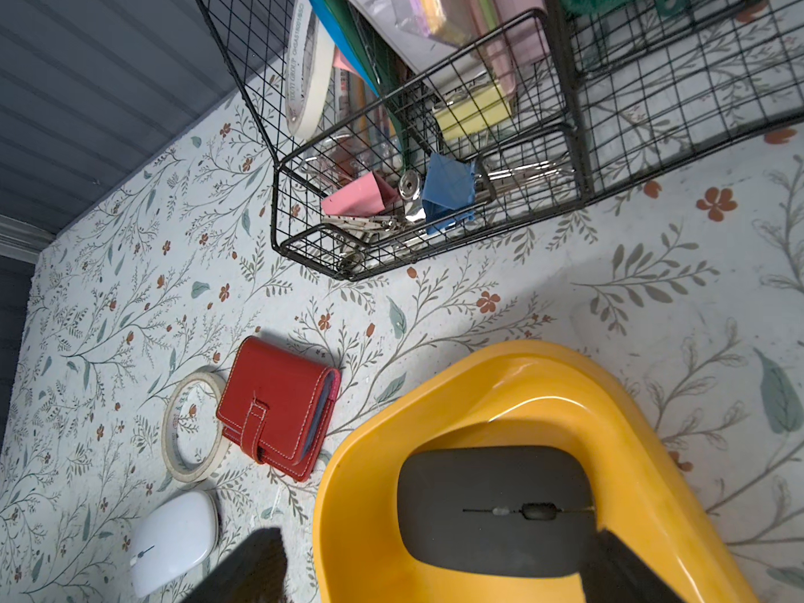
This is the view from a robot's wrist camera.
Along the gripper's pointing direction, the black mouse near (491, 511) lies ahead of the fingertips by 73 mm.
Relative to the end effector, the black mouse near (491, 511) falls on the right.
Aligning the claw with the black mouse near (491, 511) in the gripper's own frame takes 27 mm right and 75 mm down.
